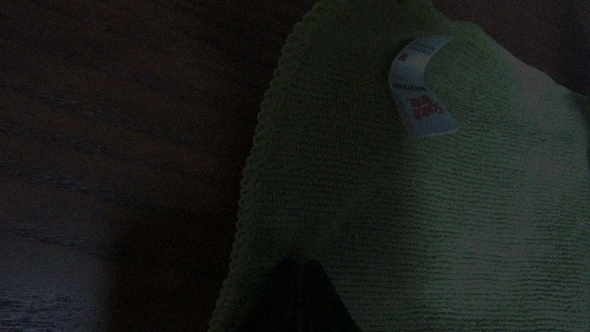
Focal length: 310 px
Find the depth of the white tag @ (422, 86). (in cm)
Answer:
About 10.7 centimetres
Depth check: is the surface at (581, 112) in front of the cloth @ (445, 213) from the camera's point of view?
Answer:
No
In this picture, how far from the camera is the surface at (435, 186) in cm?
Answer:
About 11.5 centimetres
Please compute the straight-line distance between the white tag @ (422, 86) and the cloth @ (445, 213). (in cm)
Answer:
About 4.9 centimetres
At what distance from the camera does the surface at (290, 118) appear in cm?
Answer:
About 9.7 centimetres
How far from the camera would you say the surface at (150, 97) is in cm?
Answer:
About 8.8 centimetres
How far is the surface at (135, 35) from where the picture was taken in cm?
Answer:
About 8.8 centimetres
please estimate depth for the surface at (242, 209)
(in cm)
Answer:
About 9.0 centimetres
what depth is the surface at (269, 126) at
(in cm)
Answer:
About 9.4 centimetres
